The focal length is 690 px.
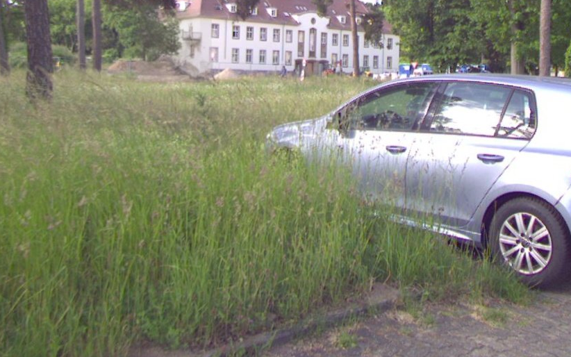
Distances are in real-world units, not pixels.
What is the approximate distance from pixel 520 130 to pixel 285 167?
1.76 meters

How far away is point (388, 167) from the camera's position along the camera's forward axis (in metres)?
5.57

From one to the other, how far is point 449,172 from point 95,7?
4590 centimetres

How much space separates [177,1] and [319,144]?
22.8 ft

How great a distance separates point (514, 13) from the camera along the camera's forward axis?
52111 millimetres

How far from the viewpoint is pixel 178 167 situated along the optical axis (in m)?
4.92

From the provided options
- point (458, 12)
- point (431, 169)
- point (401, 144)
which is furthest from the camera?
point (458, 12)

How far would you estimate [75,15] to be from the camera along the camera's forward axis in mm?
36400

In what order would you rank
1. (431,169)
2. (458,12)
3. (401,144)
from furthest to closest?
(458,12) → (401,144) → (431,169)

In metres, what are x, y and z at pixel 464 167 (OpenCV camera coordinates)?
(1.38, -0.09, 5.28)

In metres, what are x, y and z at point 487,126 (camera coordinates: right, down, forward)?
(1.64, -0.41, 5.50)

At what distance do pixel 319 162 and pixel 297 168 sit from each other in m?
0.51

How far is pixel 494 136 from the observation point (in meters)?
5.13

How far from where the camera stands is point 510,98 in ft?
17.5

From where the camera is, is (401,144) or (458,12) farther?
(458,12)

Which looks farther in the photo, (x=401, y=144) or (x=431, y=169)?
(x=401, y=144)

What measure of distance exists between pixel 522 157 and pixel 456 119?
2.42 ft

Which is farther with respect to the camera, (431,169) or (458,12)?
(458,12)

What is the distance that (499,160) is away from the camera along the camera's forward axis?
5029mm

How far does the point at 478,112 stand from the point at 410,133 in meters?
0.61

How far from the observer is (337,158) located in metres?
4.84

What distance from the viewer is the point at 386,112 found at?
4.90 m

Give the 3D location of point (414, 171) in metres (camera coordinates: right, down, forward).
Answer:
(0.99, -0.05, 5.29)
